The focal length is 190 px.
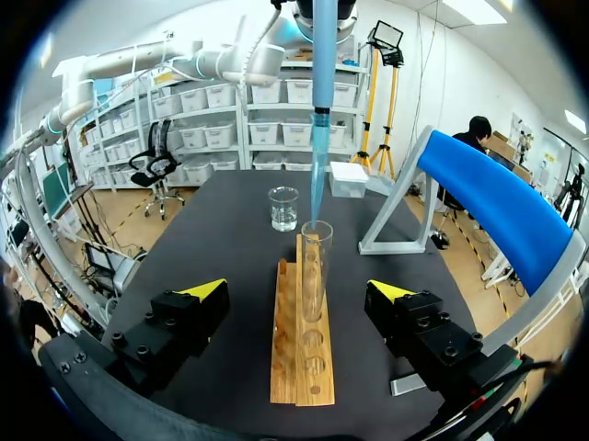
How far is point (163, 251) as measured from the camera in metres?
0.359

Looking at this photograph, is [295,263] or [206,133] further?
[206,133]

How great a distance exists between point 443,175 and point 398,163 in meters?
2.447

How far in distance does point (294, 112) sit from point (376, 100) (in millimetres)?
977

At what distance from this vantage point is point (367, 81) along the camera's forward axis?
4.514ft

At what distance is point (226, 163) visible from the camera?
1939mm

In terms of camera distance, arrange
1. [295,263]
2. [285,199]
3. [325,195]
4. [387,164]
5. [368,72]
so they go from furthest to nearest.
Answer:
[387,164], [368,72], [325,195], [285,199], [295,263]

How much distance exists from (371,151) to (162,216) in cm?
249.1

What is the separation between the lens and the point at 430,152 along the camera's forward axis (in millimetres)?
236

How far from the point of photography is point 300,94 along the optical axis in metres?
1.509

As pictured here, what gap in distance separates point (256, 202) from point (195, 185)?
1.892 meters

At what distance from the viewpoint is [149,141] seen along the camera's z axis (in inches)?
61.51

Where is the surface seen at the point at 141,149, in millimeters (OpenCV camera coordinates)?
(-2009, -833, 1774)

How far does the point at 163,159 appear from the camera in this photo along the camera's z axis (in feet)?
4.838

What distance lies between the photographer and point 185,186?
2205 mm

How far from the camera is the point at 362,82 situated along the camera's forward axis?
1.612 metres

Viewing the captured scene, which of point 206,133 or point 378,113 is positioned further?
point 378,113

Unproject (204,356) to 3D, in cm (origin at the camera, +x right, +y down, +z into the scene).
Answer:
(-13.5, 20.5, 20.0)

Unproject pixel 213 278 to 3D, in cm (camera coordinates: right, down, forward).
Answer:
(-15.5, 11.9, 32.0)

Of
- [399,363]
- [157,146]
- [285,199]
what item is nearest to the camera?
[399,363]

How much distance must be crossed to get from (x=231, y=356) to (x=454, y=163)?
1.304 ft

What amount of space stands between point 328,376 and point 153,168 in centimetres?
195.0

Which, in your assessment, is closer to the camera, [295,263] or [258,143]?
[295,263]
